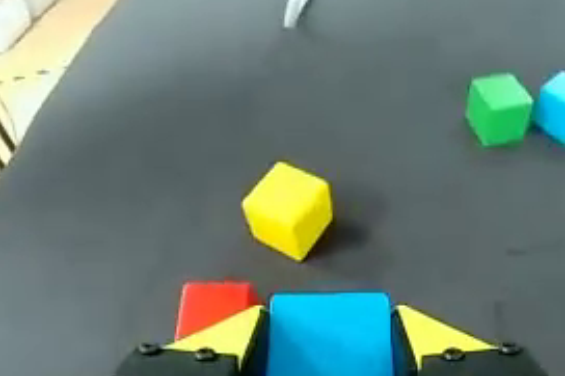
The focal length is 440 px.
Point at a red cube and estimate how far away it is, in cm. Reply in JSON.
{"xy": [204, 302], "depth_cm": 16.4}
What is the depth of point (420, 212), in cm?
22.8
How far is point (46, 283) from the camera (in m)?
0.201
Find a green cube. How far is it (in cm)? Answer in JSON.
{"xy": [495, 100], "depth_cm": 24.5}
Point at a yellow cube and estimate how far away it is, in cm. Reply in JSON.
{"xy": [287, 208], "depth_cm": 19.6}
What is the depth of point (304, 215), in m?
0.197
